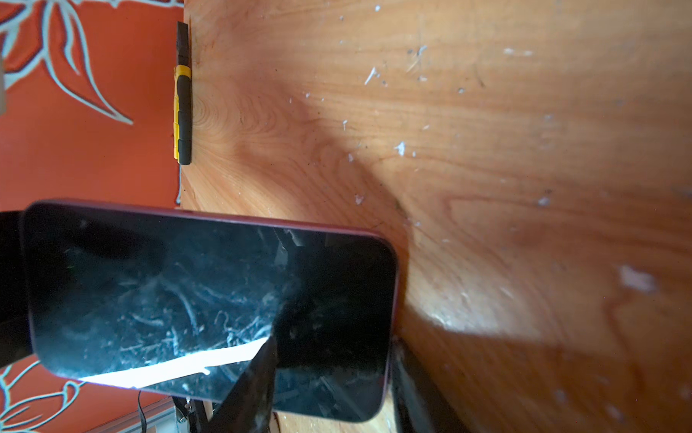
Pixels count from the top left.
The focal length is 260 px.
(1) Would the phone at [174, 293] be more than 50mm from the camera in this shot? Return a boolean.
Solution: true
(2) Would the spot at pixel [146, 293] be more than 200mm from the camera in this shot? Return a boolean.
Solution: false
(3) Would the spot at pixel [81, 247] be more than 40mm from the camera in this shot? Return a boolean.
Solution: true
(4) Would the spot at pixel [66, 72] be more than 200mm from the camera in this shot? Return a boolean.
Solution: true
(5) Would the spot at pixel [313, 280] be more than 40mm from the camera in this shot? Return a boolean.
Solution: true
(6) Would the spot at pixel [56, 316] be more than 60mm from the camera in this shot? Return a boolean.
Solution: true
